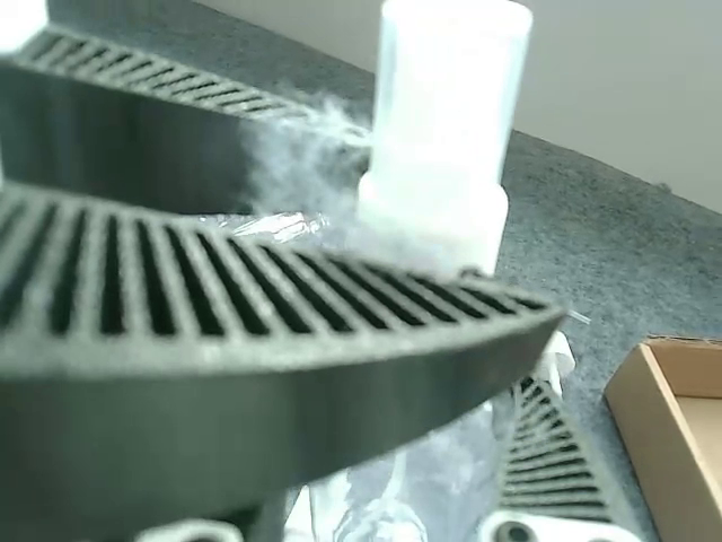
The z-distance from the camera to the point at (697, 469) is 0.197 metres.
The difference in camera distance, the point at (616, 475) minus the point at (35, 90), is 0.167 metres.
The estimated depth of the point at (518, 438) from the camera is 0.096 metres.
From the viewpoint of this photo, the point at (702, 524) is 0.192 metres away.
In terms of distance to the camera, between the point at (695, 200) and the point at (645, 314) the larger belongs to the point at (695, 200).
